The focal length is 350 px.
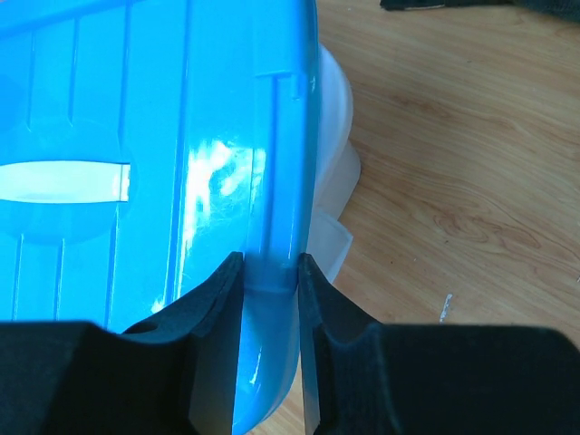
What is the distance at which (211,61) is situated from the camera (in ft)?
0.546

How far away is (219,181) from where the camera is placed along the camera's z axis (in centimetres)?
16.3

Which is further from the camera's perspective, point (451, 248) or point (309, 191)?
point (451, 248)

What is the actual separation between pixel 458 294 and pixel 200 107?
0.856ft

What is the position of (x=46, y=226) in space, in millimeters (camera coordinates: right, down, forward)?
(-146, 7, 211)

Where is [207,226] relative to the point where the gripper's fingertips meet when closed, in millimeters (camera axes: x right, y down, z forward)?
(-31, -14, 16)

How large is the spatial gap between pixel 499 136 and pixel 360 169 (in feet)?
0.389

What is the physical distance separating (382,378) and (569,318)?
12.78 inches

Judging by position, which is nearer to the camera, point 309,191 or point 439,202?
point 309,191

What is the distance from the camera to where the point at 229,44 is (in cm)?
16.2

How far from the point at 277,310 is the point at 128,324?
0.089m

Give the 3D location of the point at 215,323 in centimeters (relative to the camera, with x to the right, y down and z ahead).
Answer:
(-1.6, 2.5, 8.0)

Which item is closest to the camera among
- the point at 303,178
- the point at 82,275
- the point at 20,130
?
the point at 303,178

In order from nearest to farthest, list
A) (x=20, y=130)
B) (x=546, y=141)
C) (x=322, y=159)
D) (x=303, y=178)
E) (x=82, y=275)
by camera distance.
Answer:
(x=303, y=178) → (x=322, y=159) → (x=82, y=275) → (x=20, y=130) → (x=546, y=141)

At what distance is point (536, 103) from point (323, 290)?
0.289 m

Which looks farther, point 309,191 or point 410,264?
point 410,264

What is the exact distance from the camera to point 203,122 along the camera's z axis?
0.551 feet

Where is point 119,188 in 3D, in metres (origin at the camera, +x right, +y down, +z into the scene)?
(-0.091, -0.014, 0.189)

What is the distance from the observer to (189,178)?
17.1 cm

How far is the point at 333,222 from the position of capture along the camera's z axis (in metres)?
0.204

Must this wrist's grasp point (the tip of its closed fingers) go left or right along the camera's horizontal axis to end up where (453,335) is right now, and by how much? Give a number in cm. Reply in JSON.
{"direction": "right", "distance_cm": 2.2}

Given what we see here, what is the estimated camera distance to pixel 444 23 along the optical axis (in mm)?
312

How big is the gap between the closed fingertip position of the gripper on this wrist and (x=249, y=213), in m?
0.023

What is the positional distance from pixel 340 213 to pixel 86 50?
0.766ft

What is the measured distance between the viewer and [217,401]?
85 mm

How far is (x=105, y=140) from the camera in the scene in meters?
0.195

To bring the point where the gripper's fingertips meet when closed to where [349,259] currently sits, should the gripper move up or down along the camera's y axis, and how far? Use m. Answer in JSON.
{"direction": "down", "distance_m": 0.023}
